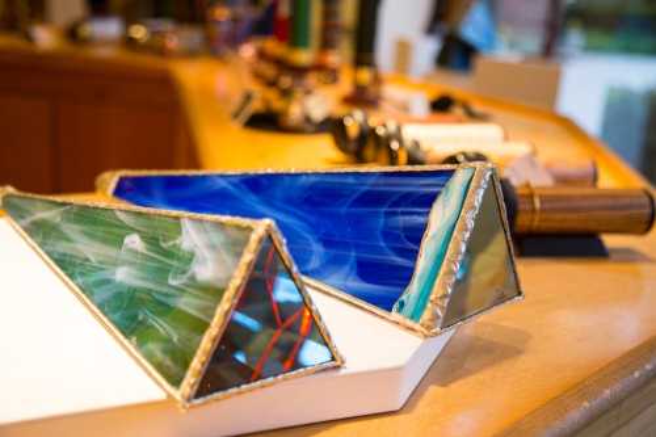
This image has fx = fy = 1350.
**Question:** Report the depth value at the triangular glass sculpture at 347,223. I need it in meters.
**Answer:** 0.505 m or so.

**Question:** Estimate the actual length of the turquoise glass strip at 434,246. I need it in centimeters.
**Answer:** My estimate is 5.6 cm.

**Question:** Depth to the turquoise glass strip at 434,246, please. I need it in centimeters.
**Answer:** The camera is 47.4 cm from the turquoise glass strip at 434,246.

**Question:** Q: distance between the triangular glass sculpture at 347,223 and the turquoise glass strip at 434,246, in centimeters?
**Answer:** My estimate is 4.5 cm.

